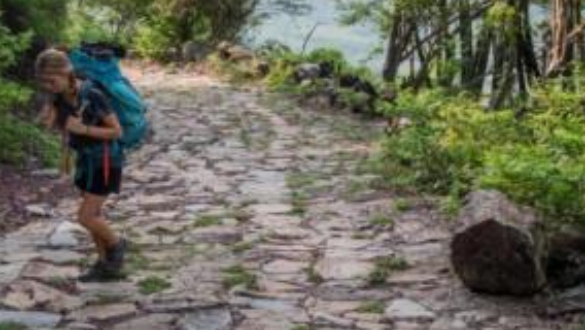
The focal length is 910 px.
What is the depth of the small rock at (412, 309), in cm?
567.2
